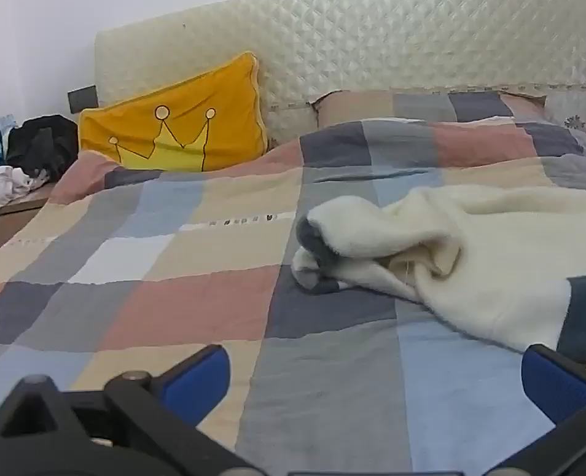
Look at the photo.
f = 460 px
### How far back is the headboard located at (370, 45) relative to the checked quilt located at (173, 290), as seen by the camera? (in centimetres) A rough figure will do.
59

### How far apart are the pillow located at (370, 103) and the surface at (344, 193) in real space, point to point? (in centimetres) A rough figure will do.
43

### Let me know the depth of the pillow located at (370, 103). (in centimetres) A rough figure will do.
124

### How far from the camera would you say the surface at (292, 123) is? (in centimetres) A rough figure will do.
137

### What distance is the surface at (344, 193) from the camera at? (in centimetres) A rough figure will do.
94

